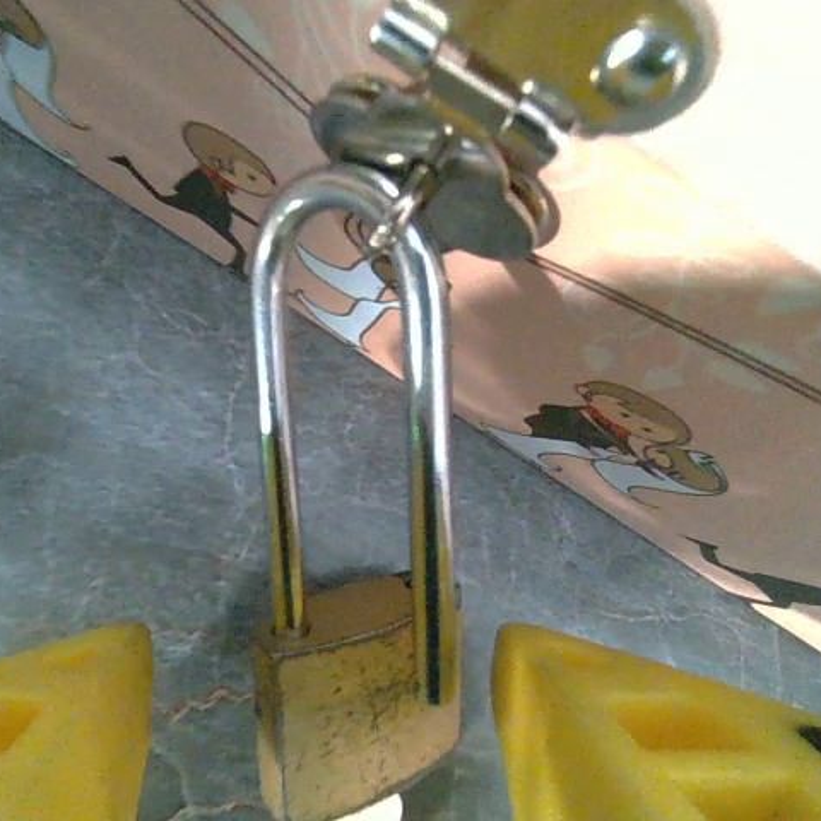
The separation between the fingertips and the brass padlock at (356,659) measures 1.2 centimetres.
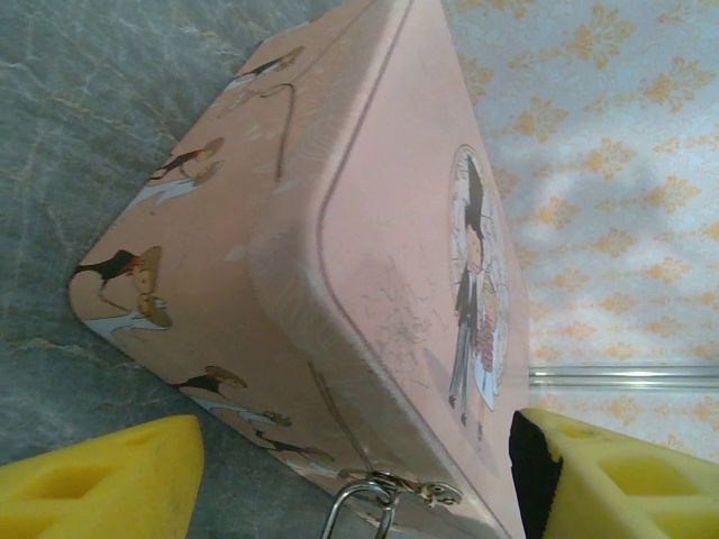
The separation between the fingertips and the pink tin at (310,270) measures 3.7 centimetres.
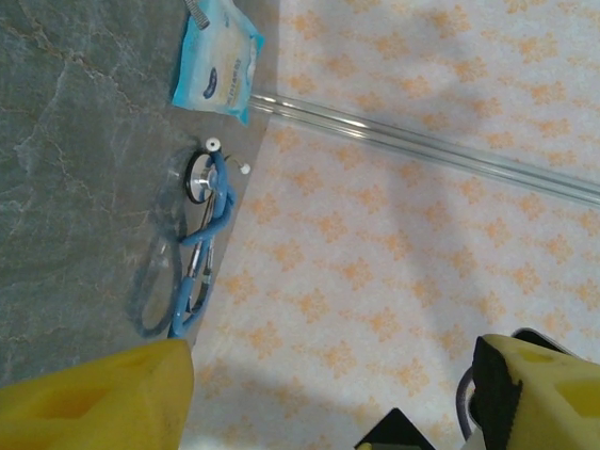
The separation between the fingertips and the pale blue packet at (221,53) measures 27.8 centimetres.
